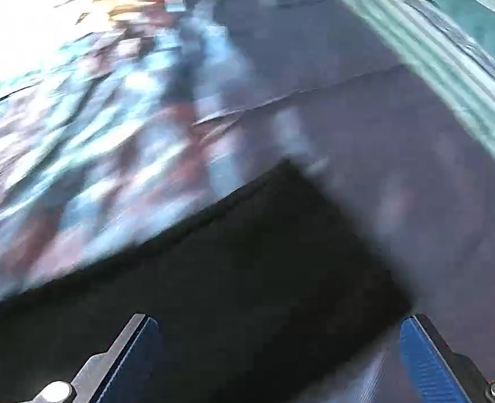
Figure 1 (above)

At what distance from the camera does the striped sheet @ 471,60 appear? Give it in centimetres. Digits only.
23.6

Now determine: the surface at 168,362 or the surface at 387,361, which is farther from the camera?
surface at 168,362

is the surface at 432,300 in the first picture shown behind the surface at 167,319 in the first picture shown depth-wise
No.

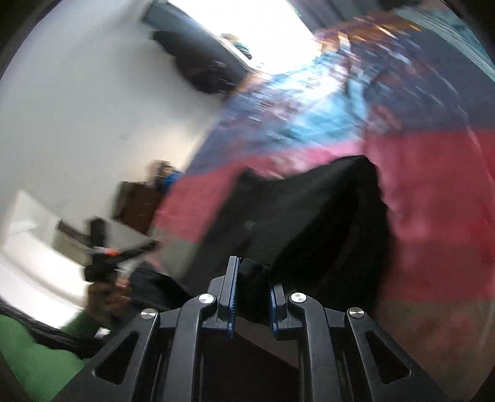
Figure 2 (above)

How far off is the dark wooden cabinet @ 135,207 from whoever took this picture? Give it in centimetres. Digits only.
146.9

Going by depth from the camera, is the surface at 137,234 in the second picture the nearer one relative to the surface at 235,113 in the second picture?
No.

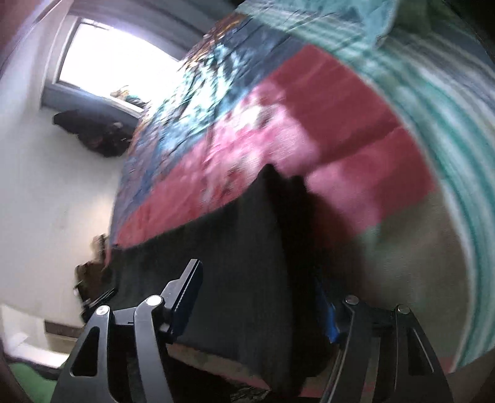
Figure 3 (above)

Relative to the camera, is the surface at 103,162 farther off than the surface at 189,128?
Yes.

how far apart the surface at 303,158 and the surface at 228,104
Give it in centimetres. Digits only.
20.5

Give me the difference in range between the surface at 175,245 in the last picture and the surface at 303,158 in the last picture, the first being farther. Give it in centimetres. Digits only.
8.1

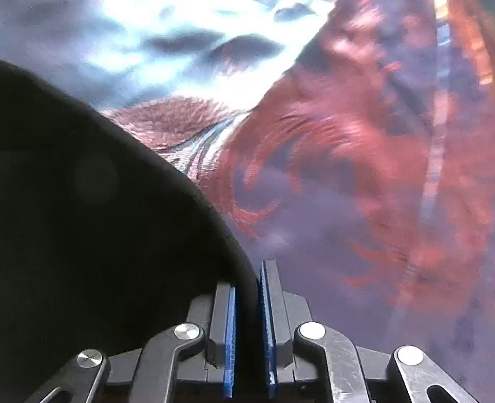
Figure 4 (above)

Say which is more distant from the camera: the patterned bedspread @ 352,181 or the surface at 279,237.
patterned bedspread @ 352,181

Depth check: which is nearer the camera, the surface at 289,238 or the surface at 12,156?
surface at 12,156

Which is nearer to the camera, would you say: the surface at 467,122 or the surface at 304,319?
surface at 304,319

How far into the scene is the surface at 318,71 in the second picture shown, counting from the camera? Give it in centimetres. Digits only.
51.3

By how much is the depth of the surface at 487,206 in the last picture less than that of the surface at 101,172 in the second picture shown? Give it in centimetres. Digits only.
118.9

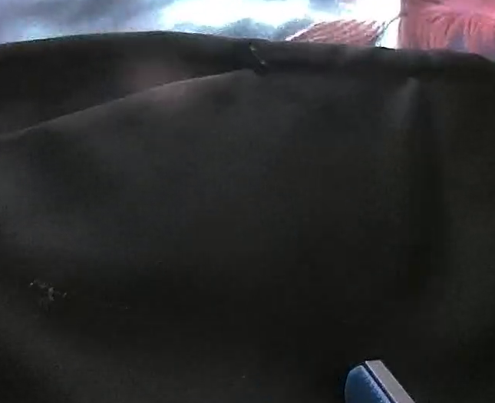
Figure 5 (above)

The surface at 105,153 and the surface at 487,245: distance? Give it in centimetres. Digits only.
11.1

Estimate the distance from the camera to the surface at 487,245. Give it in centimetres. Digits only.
12.1

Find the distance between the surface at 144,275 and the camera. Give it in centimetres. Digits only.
10.8

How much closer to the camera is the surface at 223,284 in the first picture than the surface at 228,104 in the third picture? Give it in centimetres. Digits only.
10.0

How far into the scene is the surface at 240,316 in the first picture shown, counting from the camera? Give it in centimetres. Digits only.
16.0

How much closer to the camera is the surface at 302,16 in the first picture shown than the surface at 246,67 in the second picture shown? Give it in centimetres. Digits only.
184.7

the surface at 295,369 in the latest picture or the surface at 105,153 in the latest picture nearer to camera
surface at 295,369 in the latest picture

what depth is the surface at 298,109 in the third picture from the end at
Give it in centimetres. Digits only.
15.2

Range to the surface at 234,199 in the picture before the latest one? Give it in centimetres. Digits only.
17.1

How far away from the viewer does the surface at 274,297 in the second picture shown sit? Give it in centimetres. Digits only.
8.6

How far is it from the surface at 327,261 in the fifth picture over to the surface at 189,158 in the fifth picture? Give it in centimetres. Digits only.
4.6

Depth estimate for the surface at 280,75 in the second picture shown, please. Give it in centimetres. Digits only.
74.3

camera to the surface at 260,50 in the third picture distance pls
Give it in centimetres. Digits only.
26.0

